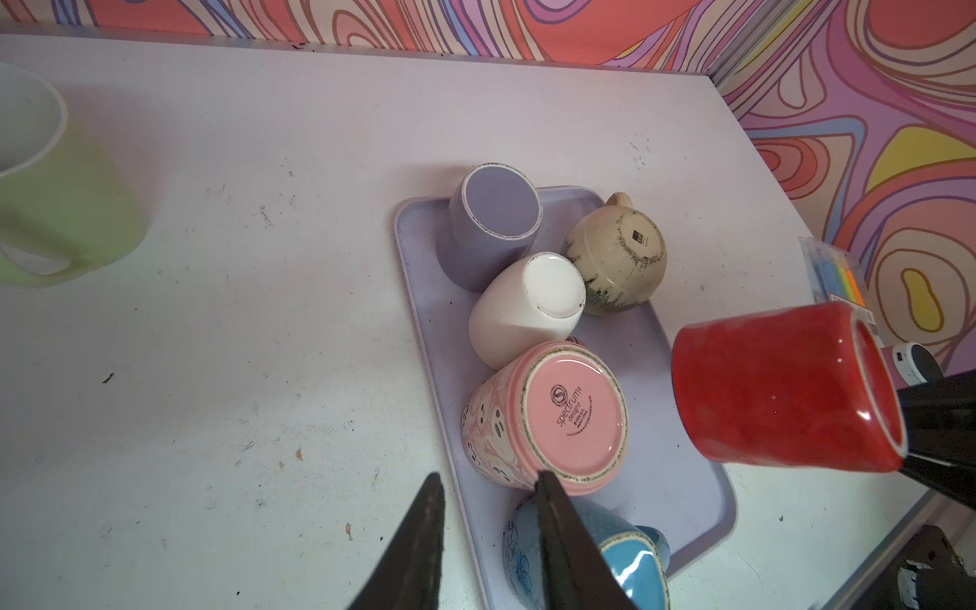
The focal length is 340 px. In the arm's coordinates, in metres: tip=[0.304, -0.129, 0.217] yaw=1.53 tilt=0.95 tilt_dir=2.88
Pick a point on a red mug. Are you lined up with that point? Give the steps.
Red mug: at (784, 390)
Where the gripper would land if it went straight down: (409, 485)
Error right in the picture ~ 0.166 m
Error up in the picture ~ 0.041 m
Picture right, in the arm's axes = (cos(yaw), sin(yaw)) = (cos(1.53), sin(1.53)) = (0.041, 0.999)
Picture up, in the arm's axes = (-sin(yaw), cos(yaw)) = (-0.999, 0.041)
Move = error right * picture right + error up * picture up = 0.166 * (0.041, 0.999) + 0.041 * (-0.999, 0.041) = (-0.034, 0.168) m
Goal = tip + move = (0.304, -0.129) + (-0.034, 0.168) = (0.270, 0.039) m
Distance to move = sqrt((-0.034)**2 + 0.168**2) = 0.171 m
Lined up (within 0.02 m)? 0.171 >= 0.02, so no
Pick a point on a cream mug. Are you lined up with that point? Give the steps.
Cream mug: at (615, 248)
Where the gripper would land if it went straight down: (409, 485)
Error right in the picture ~ 0.156 m
Error up in the picture ~ 0.179 m
Picture right, in the arm's axes = (cos(yaw), sin(yaw)) = (cos(1.53), sin(1.53)) = (0.041, 0.999)
Picture up, in the arm's axes = (-sin(yaw), cos(yaw)) = (-0.999, 0.041)
Move = error right * picture right + error up * picture up = 0.156 * (0.041, 0.999) + 0.179 * (-0.999, 0.041) = (-0.172, 0.163) m
Goal = tip + move = (0.304, -0.129) + (-0.172, 0.163) = (0.132, 0.034) m
Distance to move = sqrt((-0.172)**2 + 0.163**2) = 0.237 m
Lined up (within 0.02 m)? 0.237 >= 0.02, so no
